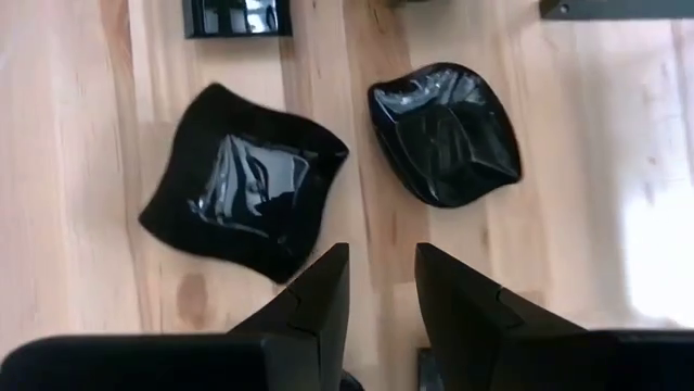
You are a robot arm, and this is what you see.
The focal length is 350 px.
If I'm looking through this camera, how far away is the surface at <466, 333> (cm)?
Depth: 6.9 centimeters.
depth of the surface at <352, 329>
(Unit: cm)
Around 22.0 centimeters.
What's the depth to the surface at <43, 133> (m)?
Looks like 0.197 meters.
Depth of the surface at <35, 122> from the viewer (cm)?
Approximately 19.6 centimeters.
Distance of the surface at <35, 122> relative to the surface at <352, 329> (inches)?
I'd say 8.7 inches.
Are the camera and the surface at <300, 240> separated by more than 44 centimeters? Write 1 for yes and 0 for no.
0
